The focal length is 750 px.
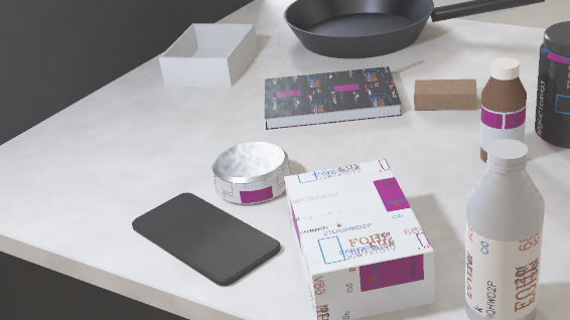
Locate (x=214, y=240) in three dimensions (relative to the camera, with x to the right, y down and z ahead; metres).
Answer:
(-0.071, 0.080, 0.764)

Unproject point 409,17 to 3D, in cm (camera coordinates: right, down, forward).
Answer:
(20.7, -23.7, 124.4)

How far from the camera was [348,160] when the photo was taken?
883 mm

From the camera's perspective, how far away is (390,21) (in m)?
1.245

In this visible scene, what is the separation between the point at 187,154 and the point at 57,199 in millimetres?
159

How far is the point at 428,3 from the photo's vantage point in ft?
3.932

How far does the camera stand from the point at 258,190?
2.667 feet

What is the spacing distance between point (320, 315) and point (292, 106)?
15.62 inches

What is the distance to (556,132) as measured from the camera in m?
0.842

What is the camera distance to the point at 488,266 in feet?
1.919

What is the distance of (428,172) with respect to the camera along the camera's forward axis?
0.841m

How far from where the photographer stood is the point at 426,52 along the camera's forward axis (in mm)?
1129

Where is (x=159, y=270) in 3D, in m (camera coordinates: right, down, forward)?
(-0.121, 0.107, 0.746)

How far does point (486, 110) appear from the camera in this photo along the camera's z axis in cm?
81.1

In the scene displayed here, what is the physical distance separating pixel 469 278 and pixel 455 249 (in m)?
0.107
